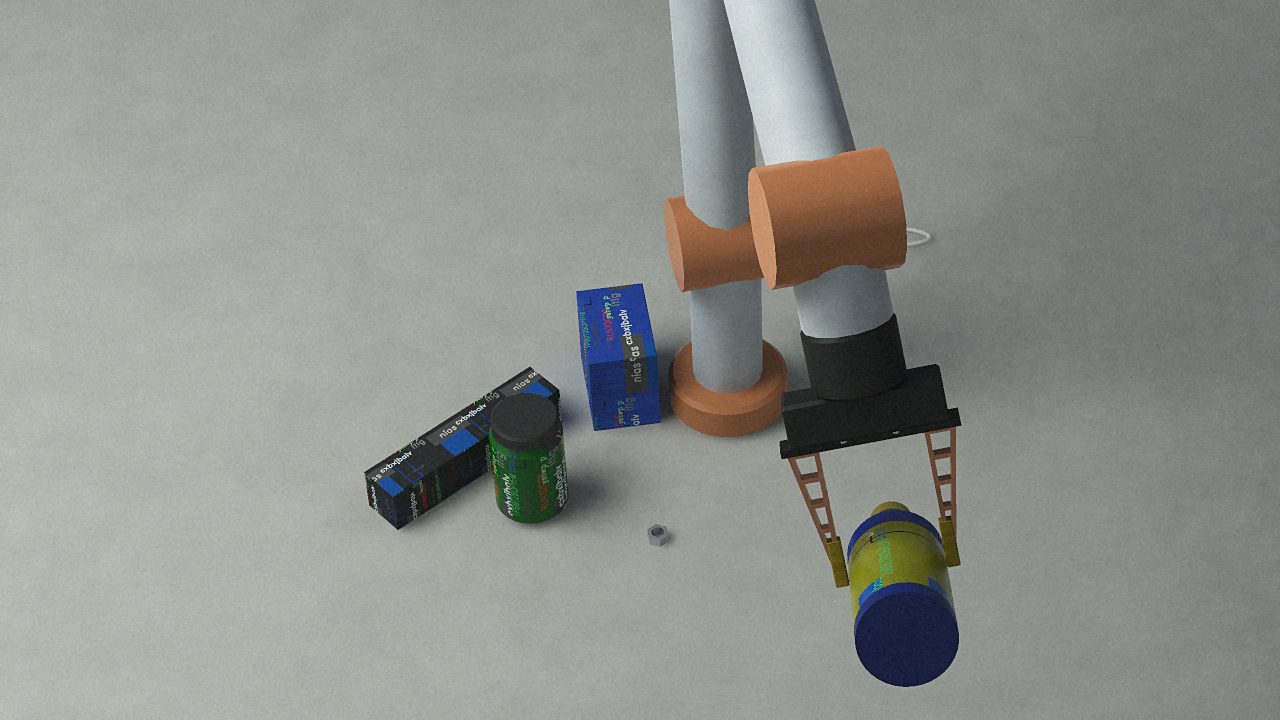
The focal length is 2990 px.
depth gap the point at (554,21) vs the bottle at (901,597) (feet): 3.6
range to the jar at (528,458) (feet): 8.0
the nut at (655,531) camera distance (feet): 8.1
direct distance the box at (618,357)–the jar at (528,458) (feet): 0.4
the box at (618,357) distance from viewpoint (feet): 8.2
